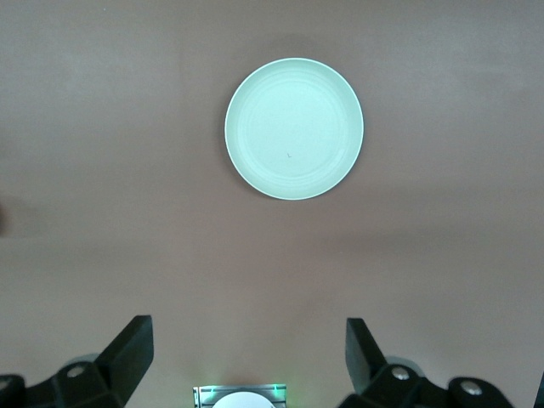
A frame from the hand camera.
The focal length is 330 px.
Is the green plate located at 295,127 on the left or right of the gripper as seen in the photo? right
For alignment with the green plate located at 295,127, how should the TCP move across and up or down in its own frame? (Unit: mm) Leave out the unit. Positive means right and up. [50, 144]
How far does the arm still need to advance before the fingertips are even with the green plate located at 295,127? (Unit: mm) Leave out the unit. 401
